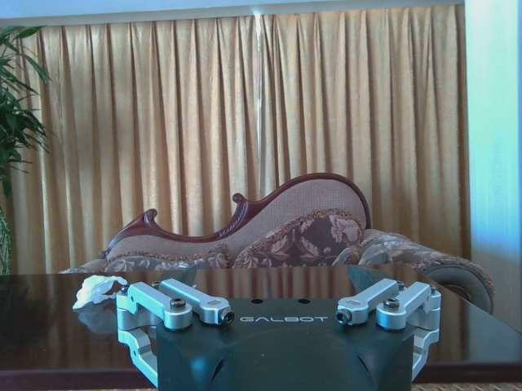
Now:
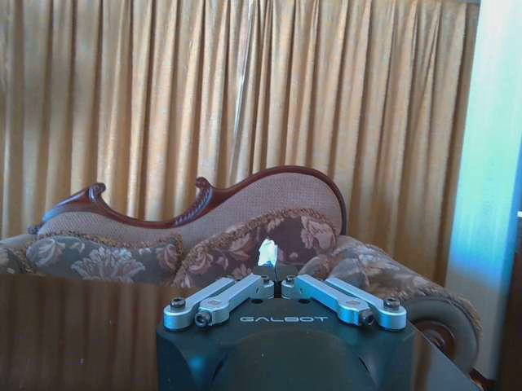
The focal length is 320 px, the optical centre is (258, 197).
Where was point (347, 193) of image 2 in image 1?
[367, 191]
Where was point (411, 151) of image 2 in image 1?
[422, 145]
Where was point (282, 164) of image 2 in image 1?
[305, 172]
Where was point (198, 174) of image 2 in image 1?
[232, 191]
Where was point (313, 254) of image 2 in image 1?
[344, 246]
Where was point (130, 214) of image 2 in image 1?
[177, 233]
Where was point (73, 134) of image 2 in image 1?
[120, 171]
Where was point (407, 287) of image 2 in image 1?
[425, 259]
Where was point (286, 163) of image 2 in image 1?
[308, 171]
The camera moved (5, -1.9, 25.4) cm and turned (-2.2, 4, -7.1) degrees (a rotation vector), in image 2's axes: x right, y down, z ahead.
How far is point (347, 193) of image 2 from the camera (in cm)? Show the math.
In image 1: (367, 191)
Lens distortion: small
With the camera's turn undone = (367, 191) rotated by (2.2, -4, 7.1) degrees = (343, 191)
Parallax in x = 343 − 347 = -4 px, too small to triangulate
Depth by eye ≈ 234.5 cm
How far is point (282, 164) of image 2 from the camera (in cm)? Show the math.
In image 1: (305, 172)
Lens distortion: small
With the camera's turn undone = (305, 172) rotated by (2.2, -4, 7.1) degrees = (286, 164)
Parallax in x = 286 − 282 = 4 px, too small to triangulate
Depth by eye ≈ 234.1 cm
